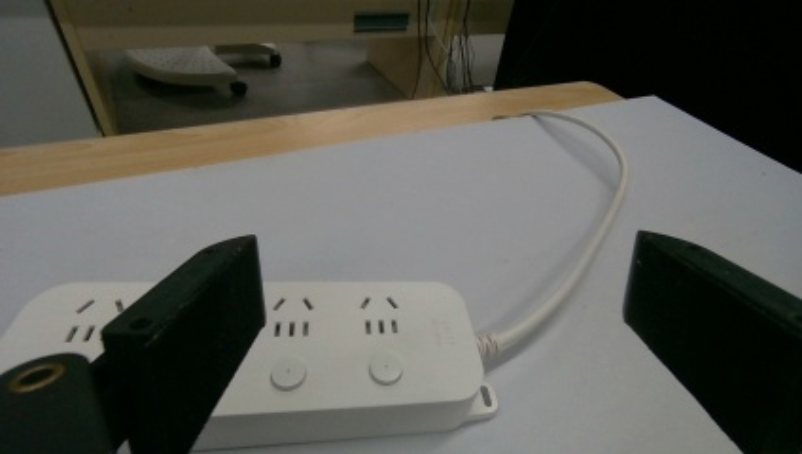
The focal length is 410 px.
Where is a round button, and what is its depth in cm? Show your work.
Position in the image: (288, 373)
Edges: (271, 374), (305, 374)
Span in the image = 305 - 271 = 34 px
Actual span: about 1.4 cm
Distance = focal length * actual span / span in the image = 410 * 1.4 / 34 = 16.9 cm
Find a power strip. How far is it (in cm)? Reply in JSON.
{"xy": [360, 367], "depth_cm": 18.1}
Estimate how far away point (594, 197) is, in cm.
36.5
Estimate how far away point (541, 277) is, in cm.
28.3
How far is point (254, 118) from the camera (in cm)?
156.9
